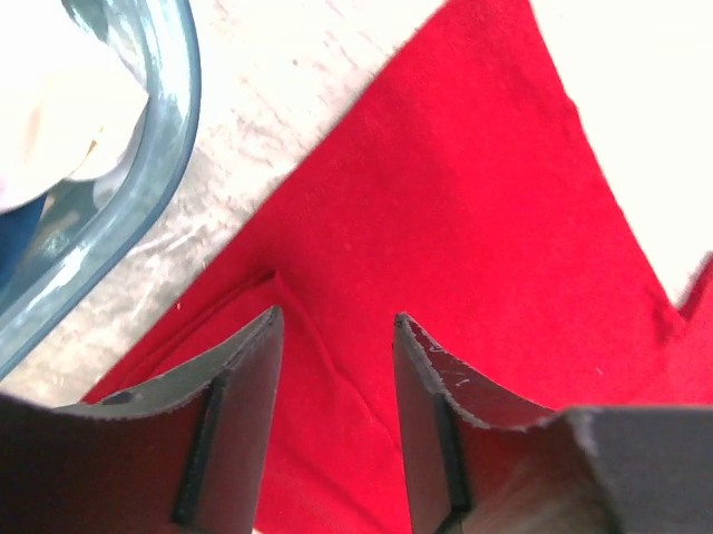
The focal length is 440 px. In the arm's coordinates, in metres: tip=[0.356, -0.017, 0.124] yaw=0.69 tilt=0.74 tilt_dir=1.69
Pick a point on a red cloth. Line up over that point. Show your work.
Red cloth: pixel (457, 206)
Spot straight below the gripper: (258, 251)
Error right in the image ≈ 0.134 m
Error up in the image ≈ 0.019 m
Image right, in the arm's axes = (cos(yaw), sin(yaw)) = (cos(0.69), sin(0.69)) = (0.771, 0.637)
Image up, in the arm's axes = (-sin(yaw), cos(yaw)) = (-0.637, 0.771)
Move = error right * image right + error up * image up = 0.134 * (0.771, 0.637) + 0.019 * (-0.637, 0.771) = (0.091, 0.100) m
Goal = tip + move = (0.356, -0.017) + (0.091, 0.100) = (0.447, 0.083) m
Distance to move = sqrt(0.091^2 + 0.100^2) = 0.135 m
Already lined up (within 0.02 m)? 0.135 >= 0.02, so no
